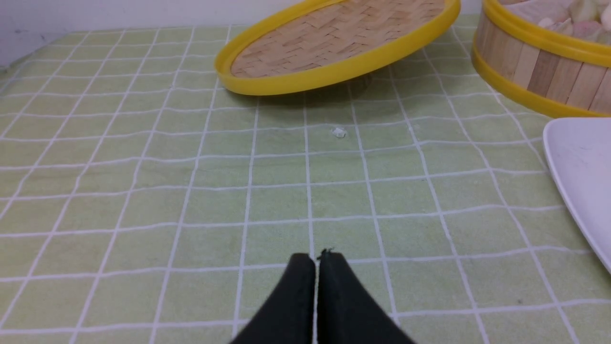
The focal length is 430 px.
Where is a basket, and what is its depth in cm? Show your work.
Location: (546, 67)
Edges: (524, 105), (558, 33)
Size in the image = √((558 - 524)² + (105 - 33)²) = 80 px
Physical size ≈ 7.0 cm
Distance from the camera = focal length × physical size / size in the image = 430 × 7.0 / 80 = 37.6 cm
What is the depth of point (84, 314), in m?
0.264
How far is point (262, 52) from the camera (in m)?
0.495
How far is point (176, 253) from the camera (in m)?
0.297
